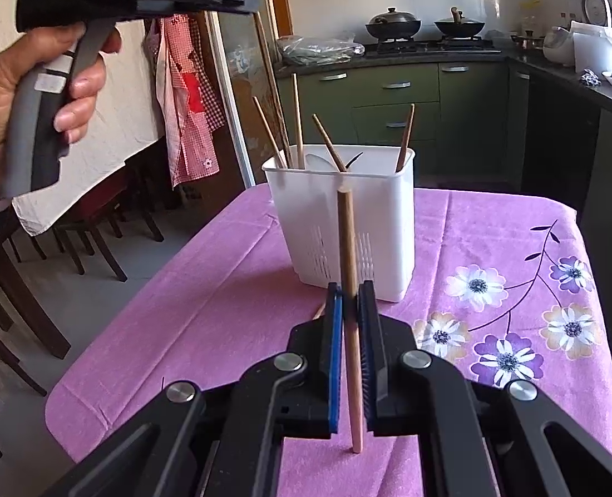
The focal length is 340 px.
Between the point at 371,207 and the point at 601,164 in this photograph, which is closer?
the point at 371,207

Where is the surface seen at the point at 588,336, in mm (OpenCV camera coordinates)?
(278, 99, 250)

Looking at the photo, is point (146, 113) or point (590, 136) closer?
point (590, 136)

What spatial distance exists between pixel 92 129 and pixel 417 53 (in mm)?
1565

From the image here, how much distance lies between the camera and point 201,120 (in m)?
1.273

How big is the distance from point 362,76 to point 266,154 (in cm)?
65.1

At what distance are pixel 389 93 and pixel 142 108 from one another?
1.234m

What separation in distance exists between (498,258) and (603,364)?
7.66 inches

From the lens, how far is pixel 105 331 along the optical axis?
0.412 meters

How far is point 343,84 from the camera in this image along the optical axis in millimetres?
1663

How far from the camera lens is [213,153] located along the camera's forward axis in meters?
1.364

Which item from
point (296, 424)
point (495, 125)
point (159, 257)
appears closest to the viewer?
point (296, 424)

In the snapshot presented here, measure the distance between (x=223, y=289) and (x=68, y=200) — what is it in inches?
31.63

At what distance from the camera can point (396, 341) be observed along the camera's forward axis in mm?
91

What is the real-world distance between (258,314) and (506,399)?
0.349m

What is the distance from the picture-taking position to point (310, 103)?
1.764 m

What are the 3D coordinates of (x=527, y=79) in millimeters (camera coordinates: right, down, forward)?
(1003, -758, 1182)

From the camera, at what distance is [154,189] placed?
7.599ft

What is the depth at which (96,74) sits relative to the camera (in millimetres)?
156

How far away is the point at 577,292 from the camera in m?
0.296

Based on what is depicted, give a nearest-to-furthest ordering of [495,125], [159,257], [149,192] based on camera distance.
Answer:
[495,125]
[159,257]
[149,192]

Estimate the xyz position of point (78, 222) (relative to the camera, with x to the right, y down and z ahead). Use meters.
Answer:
(-1.250, -0.107, 1.571)

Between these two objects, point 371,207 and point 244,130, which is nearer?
point 371,207
